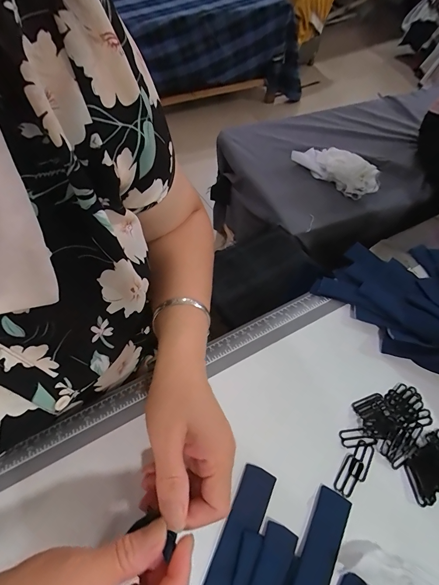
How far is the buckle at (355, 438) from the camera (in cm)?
28.1
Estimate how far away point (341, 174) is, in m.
0.876
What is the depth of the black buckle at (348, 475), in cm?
26.7
